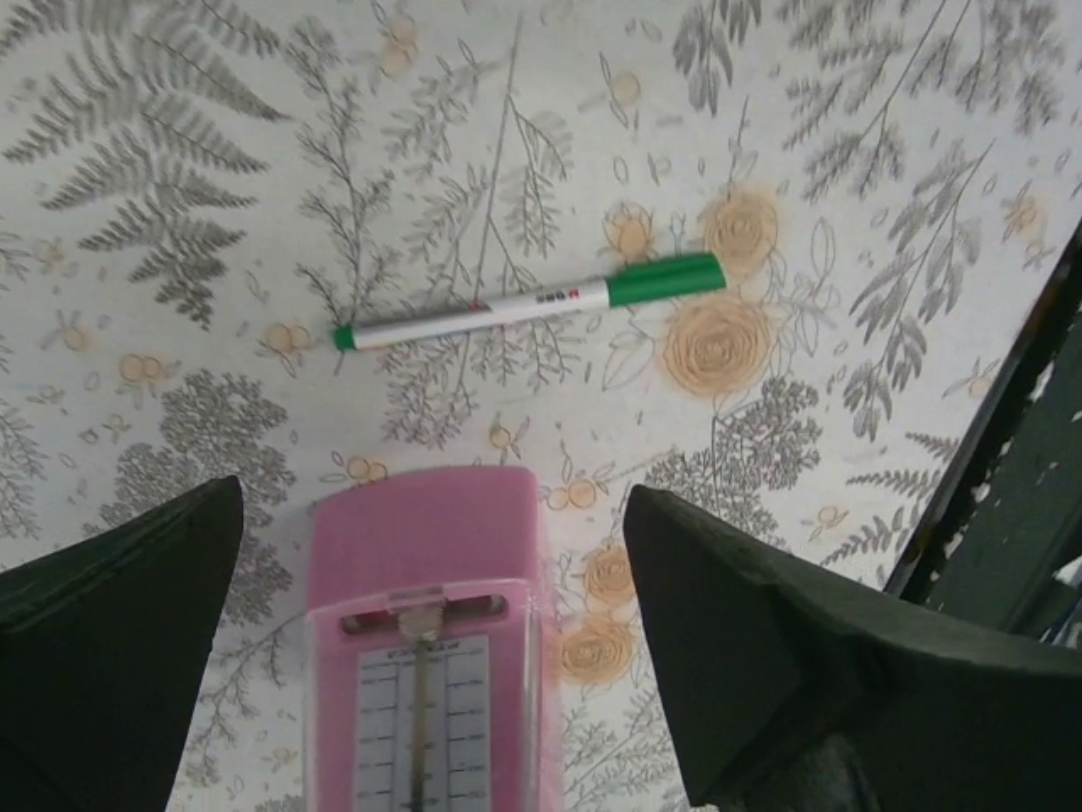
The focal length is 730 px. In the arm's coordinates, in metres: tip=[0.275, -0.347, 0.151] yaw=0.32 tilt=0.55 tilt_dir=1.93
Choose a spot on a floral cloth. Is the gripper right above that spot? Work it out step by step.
Floral cloth: pixel (75, 198)
Spot straight below the gripper: (442, 351)
Offset right in the image ≈ -0.131 m
Offset up in the image ≈ 0.055 m
Image right, in the arm's axes = (cos(yaw), sin(yaw)) = (cos(0.32), sin(0.32)) = (0.949, 0.315)
Image up, in the arm's axes = (-sin(yaw), cos(yaw)) = (-0.315, 0.949)
Move = offset right × image right + offset up × image up = -0.131 × (0.949, 0.315) + 0.055 × (-0.315, 0.949) = (-0.142, 0.011) m
New position = tip + move = (0.275, -0.347) + (-0.142, 0.011) = (0.133, -0.336) m
Length of the move = √((-0.142)² + 0.011²) = 0.142 m
Lined up (within 0.02 m)? 0.142 ≥ 0.02, so no
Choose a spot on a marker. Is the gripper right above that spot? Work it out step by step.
Marker: pixel (687, 274)
Spot straight below the gripper: (442, 351)
Offset right in the image ≈ 0.086 m
Offset up in the image ≈ 0.031 m
Image right, in the arm's axes = (cos(yaw), sin(yaw)) = (cos(0.32), sin(0.32)) = (0.949, 0.315)
Image up, in the arm's axes = (-sin(yaw), cos(yaw)) = (-0.315, 0.949)
Move = offset right × image right + offset up × image up = 0.086 × (0.949, 0.315) + 0.031 × (-0.315, 0.949) = (0.072, 0.057) m
New position = tip + move = (0.275, -0.347) + (0.072, 0.057) = (0.347, -0.290) m
Length of the move = √(0.072² + 0.057²) = 0.092 m
Lined up (within 0.02 m)? 0.092 ≥ 0.02, so no
